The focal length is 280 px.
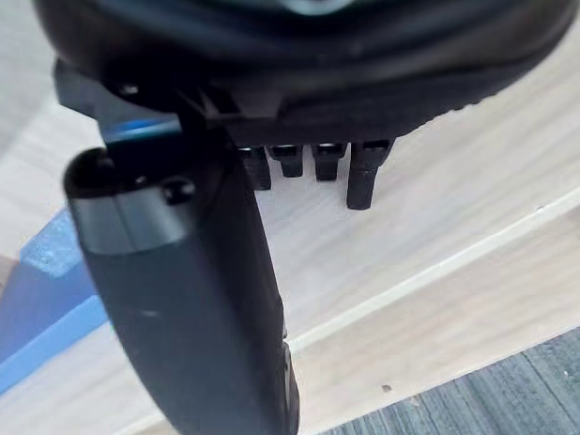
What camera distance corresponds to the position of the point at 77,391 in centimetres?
25.7

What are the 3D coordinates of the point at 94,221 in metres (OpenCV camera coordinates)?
(-0.029, 0.001, 0.042)

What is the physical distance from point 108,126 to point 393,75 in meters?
0.050

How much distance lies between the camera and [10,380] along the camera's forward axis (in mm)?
308

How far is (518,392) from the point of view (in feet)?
1.439

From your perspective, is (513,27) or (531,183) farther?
(531,183)

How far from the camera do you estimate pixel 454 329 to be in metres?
0.467

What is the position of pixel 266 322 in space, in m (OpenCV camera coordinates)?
(-0.005, 0.022, 0.060)

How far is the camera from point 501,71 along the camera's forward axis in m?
0.054

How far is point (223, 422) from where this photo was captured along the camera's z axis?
58 millimetres

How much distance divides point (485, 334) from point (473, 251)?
0.421 meters

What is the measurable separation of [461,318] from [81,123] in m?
0.635

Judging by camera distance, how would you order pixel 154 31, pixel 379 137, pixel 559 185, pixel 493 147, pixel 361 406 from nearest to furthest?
pixel 154 31 < pixel 379 137 < pixel 559 185 < pixel 493 147 < pixel 361 406

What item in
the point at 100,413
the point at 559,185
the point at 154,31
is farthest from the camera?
the point at 100,413

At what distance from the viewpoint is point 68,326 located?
26.9cm

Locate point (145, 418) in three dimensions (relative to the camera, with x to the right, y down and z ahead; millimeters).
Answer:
(-105, 147, 206)

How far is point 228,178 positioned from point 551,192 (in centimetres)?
15.5

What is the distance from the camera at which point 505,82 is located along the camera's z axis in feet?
0.210

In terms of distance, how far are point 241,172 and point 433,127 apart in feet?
0.531

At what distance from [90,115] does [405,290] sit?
0.146m

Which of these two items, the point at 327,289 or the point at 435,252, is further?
the point at 327,289

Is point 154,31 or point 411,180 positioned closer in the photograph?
point 154,31

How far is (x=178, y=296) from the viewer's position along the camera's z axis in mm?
47
